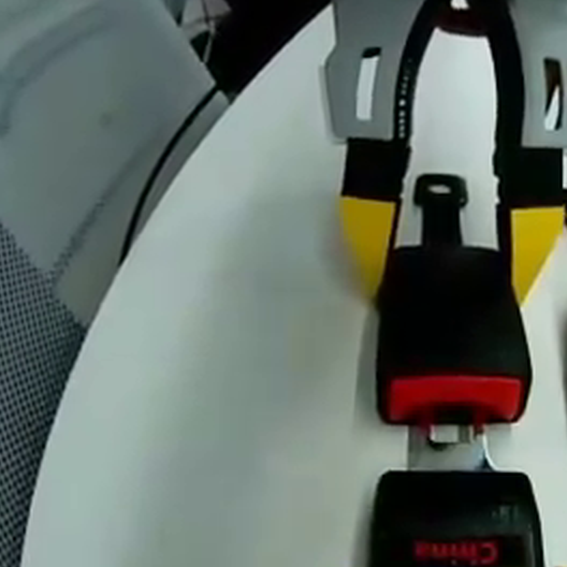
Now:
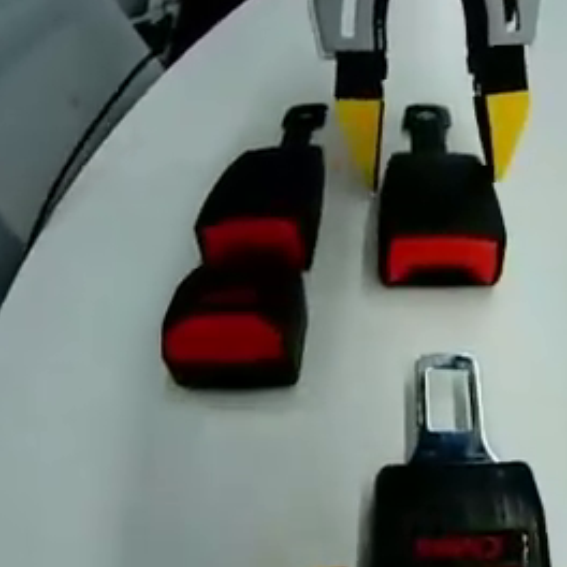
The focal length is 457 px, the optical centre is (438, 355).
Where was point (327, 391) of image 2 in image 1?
out of view
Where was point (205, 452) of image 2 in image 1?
out of view
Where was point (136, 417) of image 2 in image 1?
out of view
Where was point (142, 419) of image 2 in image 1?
out of view
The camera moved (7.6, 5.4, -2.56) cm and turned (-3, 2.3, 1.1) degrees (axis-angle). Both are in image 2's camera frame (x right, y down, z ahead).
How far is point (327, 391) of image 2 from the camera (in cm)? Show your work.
Match in image 1: out of view, so can't triangulate
Depth ≈ 16.7 cm
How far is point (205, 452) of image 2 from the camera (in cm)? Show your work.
Match in image 1: out of view, so can't triangulate
Depth ≈ 15.0 cm
